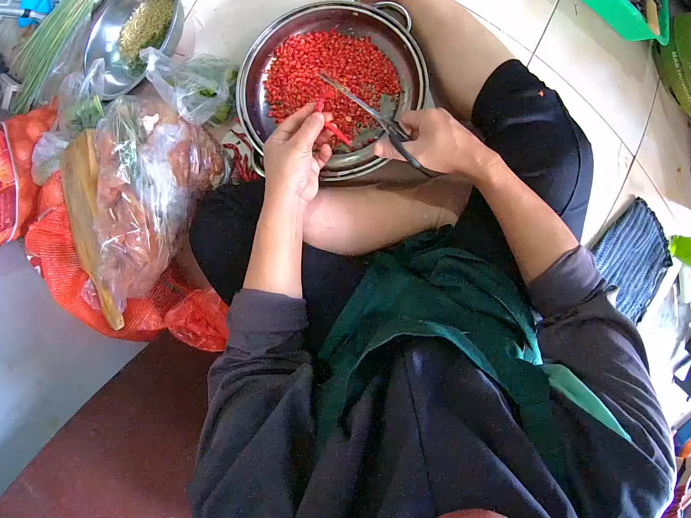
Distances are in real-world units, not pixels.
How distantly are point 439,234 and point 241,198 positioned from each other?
12.41 inches

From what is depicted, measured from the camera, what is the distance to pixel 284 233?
339 millimetres

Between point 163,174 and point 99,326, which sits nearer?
point 163,174

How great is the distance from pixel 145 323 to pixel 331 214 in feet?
1.339

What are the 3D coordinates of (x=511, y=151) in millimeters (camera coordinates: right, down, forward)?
(195, -124, 308)

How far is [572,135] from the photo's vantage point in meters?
0.264

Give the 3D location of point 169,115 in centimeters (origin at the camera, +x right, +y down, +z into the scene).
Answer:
(-26.2, -21.4, 37.0)

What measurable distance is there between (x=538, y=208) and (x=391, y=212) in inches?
7.87

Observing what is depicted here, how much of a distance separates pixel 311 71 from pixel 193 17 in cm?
28.0

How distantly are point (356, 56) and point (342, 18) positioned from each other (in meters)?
0.069

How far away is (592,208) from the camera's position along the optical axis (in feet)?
1.421

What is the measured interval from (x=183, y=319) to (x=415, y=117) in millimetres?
504

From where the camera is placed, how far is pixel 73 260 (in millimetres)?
423

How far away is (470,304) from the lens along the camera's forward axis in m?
0.355

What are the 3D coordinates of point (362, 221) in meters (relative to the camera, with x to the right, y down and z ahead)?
(0.023, -0.049, 0.411)

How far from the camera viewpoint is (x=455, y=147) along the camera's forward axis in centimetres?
29.8

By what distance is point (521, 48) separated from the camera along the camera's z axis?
1.197ft

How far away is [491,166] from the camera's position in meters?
0.291

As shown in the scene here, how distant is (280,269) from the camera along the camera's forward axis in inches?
13.66
